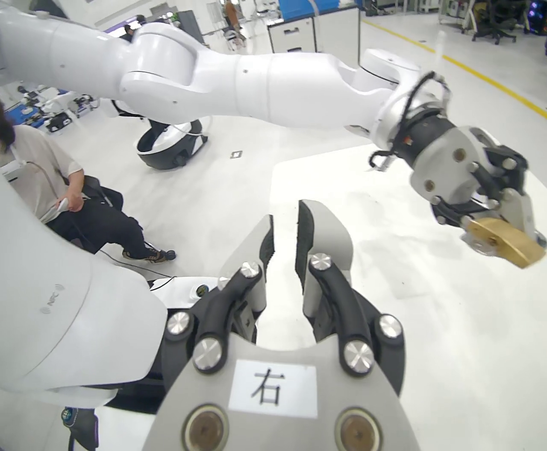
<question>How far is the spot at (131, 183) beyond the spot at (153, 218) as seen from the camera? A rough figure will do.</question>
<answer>Approximately 0.6 meters</answer>
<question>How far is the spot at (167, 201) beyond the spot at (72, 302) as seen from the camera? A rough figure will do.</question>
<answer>Approximately 1.6 meters</answer>
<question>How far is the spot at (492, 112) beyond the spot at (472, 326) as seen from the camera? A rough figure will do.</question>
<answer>Approximately 1.5 meters</answer>
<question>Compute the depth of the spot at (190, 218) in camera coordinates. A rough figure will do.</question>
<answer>Approximately 1.6 meters</answer>
